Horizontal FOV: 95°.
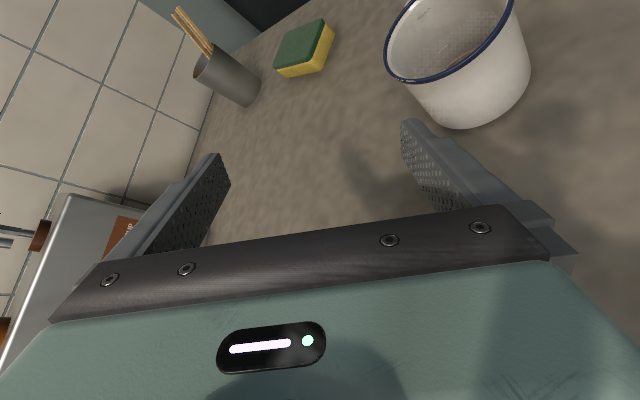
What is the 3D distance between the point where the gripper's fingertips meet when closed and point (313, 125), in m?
0.230

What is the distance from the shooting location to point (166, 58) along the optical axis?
2.121 ft

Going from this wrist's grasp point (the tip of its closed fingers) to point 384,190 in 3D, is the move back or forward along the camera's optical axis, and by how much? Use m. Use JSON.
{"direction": "forward", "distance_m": 0.106}

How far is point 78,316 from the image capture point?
0.218 ft

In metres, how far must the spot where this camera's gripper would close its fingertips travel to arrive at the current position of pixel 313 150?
0.205

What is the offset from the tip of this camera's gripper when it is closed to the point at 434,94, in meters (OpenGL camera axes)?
(0.089, 0.048, -0.030)

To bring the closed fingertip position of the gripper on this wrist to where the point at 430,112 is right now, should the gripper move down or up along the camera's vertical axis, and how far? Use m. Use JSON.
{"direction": "up", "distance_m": 0.046}

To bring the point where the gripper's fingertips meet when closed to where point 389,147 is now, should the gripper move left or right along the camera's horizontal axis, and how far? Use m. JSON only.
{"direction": "right", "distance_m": 0.077}

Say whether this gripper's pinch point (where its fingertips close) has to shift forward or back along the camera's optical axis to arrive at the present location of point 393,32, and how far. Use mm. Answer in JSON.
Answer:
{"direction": "forward", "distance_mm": 51}

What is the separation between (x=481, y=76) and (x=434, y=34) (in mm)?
81

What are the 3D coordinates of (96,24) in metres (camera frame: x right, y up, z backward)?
(-0.425, 0.334, -0.558)

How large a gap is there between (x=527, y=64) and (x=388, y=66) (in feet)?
0.332

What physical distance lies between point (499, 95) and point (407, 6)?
0.099m

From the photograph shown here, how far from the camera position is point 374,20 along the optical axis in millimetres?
381

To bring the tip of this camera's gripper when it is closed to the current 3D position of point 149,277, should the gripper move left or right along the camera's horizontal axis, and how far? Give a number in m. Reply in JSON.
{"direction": "left", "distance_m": 0.037}

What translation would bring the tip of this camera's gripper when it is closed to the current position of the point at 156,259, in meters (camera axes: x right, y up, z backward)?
(-0.039, -0.044, 0.104)

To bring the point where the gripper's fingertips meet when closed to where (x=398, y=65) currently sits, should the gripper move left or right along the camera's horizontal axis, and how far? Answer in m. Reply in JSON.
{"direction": "right", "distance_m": 0.070}

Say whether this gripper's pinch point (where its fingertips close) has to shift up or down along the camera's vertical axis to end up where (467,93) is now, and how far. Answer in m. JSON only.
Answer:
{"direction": "up", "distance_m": 0.047}

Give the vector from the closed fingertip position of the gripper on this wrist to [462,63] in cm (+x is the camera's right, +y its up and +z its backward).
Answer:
(9.3, 5.6, 0.3)

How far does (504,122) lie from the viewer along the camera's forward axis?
23.1 cm
